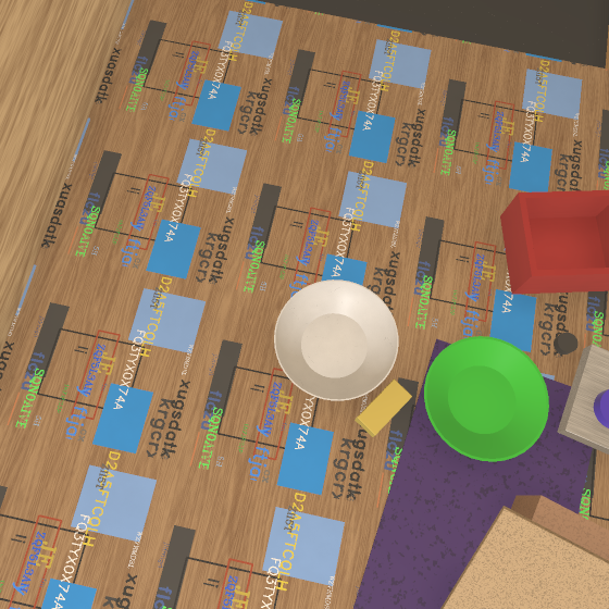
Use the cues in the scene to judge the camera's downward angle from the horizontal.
About 73°
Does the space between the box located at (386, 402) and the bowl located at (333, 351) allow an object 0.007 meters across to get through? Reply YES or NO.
YES
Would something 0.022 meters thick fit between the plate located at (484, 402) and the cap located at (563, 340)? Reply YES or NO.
YES
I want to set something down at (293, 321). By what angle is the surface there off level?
About 44°
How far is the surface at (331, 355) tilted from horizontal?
About 0°
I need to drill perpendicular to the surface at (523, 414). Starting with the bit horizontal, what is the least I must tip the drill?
About 60°
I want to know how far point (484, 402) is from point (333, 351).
About 0.185 meters
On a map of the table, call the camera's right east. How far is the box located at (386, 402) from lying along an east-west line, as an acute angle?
About 45°
